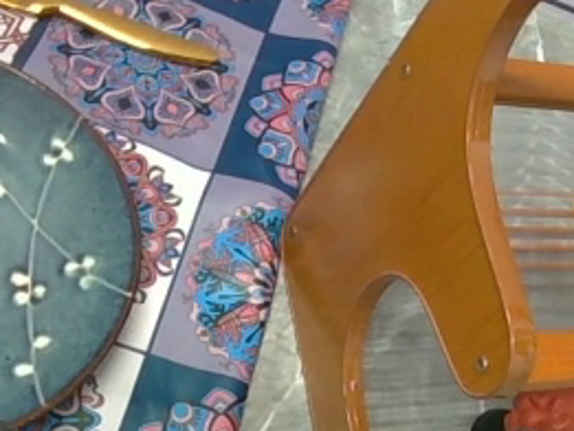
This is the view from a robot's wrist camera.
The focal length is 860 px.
From where this photo was taken, how far away is the surface at (262, 216), in cm?
About 48.0 centimetres.
Camera distance of the surface at (544, 220), in cm?
About 35.3 centimetres.
Please compare the surface at (71, 126) and the surface at (500, 372) and say which is nearer to the camera.
The surface at (500, 372).
What's the spatial distance between the surface at (480, 218) and the surface at (500, 372), in cm?
About 5.5 centimetres.
How far away from the viewer does the surface at (480, 218) sit, in cm?
About 30.6 centimetres.
For this image, determine the depth of the surface at (434, 115). (Unit: cm)
About 33.6 centimetres.
